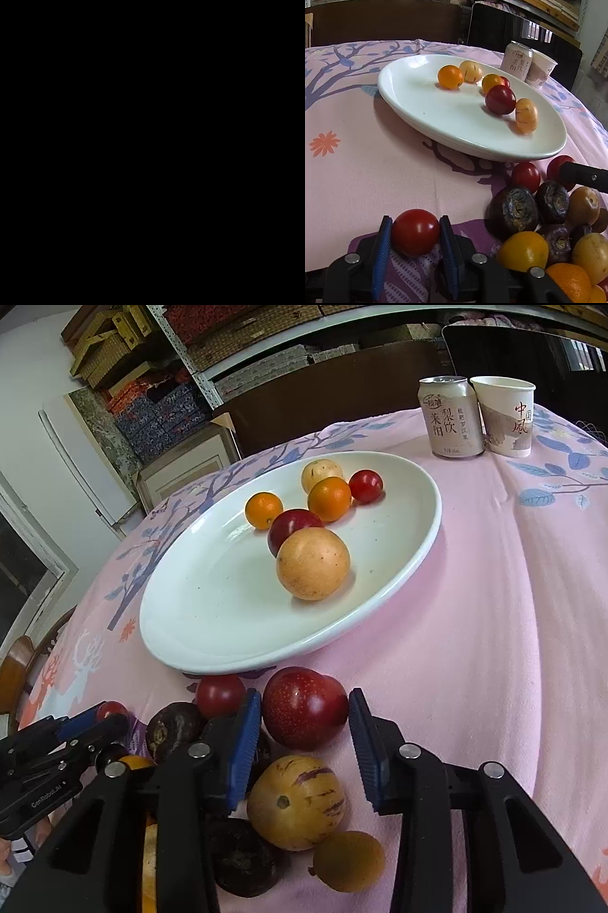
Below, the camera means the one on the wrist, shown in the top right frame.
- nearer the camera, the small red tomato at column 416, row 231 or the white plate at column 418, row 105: small red tomato
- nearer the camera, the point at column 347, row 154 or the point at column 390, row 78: point at column 347, row 154
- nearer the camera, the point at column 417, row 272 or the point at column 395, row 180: point at column 417, row 272
